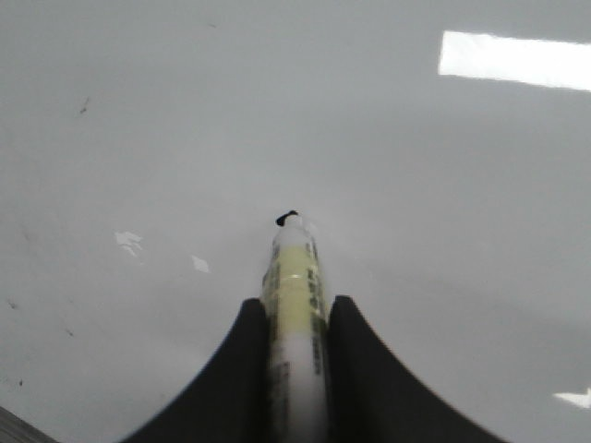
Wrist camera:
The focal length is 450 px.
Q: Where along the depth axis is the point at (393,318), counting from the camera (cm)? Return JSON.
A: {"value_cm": 17}
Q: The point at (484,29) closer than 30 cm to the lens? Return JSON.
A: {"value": true}
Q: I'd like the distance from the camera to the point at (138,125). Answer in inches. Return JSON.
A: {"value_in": 9}
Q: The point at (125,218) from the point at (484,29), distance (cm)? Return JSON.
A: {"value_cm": 17}
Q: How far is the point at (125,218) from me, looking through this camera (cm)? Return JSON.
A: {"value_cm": 21}
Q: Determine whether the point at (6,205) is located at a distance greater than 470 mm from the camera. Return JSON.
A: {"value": false}
